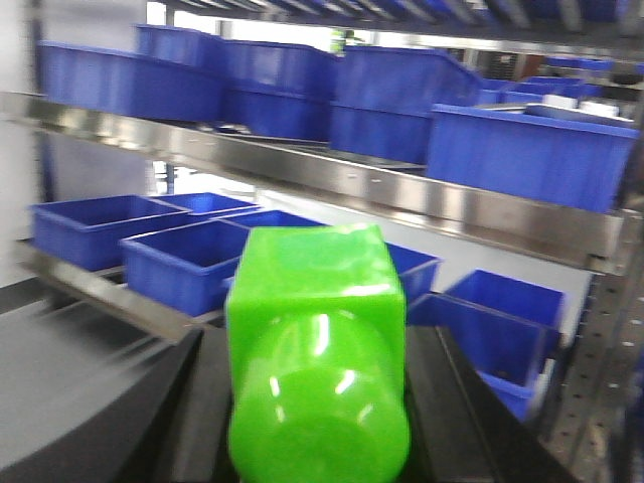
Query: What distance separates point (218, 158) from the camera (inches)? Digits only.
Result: 48.9
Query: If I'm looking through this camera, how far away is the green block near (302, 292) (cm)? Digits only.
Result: 9.0
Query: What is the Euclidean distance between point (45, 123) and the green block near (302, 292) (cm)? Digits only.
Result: 168.9
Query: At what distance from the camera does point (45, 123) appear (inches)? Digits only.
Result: 60.7
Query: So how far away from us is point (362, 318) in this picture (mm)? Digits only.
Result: 88
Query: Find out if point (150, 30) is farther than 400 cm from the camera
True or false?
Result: false
